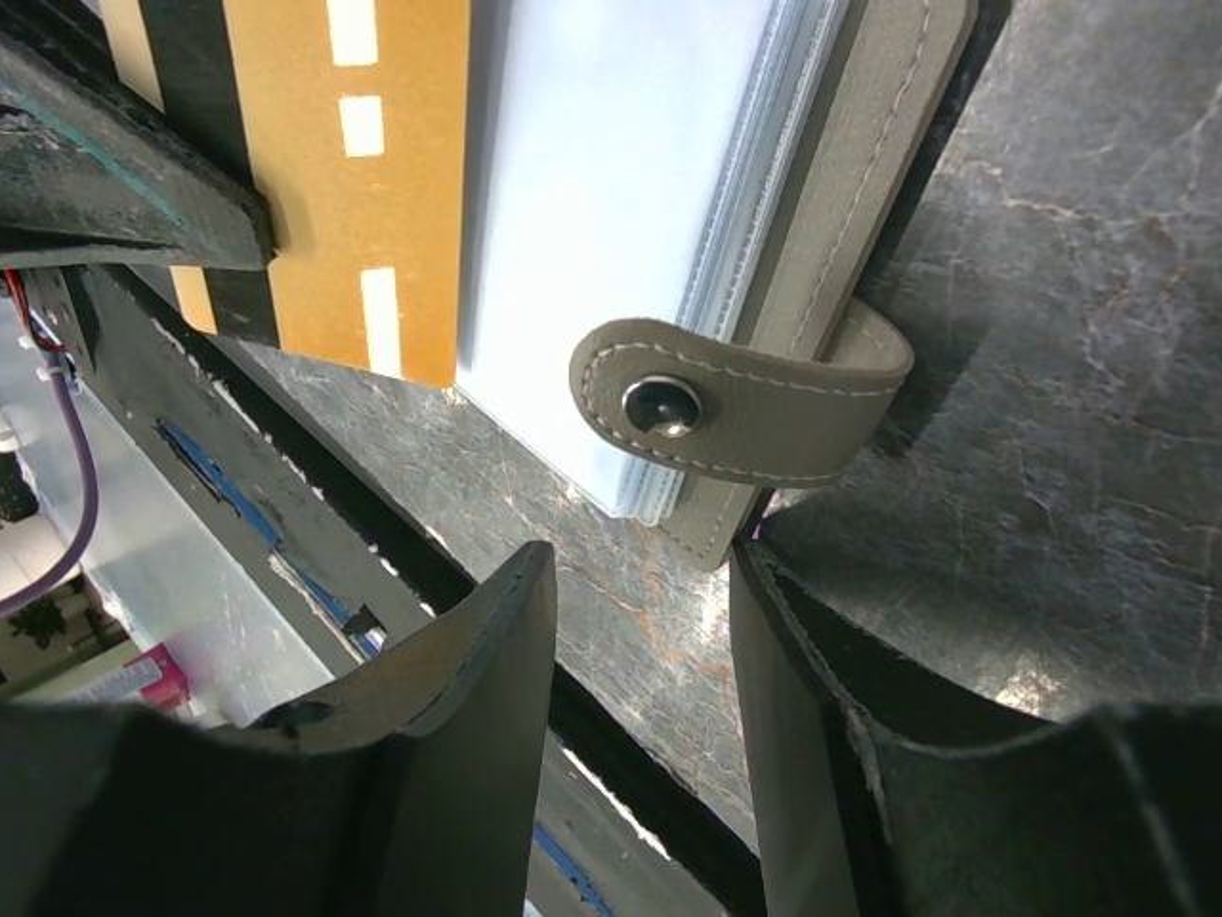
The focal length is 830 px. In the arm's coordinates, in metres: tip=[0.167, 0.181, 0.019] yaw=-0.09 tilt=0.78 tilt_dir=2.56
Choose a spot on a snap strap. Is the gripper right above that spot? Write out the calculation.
Snap strap: at (743, 392)
Spot straight below the gripper: (678, 532)
Error right in the picture ≈ 0.031 m
Error up in the picture ≈ 0.049 m
Picture right, in the arm's axes = (cos(yaw), sin(yaw)) = (cos(-0.09), sin(-0.09)) = (0.996, -0.090)
Picture up, in the arm's axes = (-sin(yaw), cos(yaw)) = (0.090, 0.996)
Move = error right × picture right + error up × picture up = 0.031 × (0.996, -0.090) + 0.049 × (0.090, 0.996) = (0.035, 0.046) m
Target = tip + move = (0.167, 0.181) + (0.035, 0.046) = (0.202, 0.227) m
Distance to move = √(0.035² + 0.046²) = 0.058 m
Lined up (within 0.02 m)? 0.058 ≥ 0.02, so no
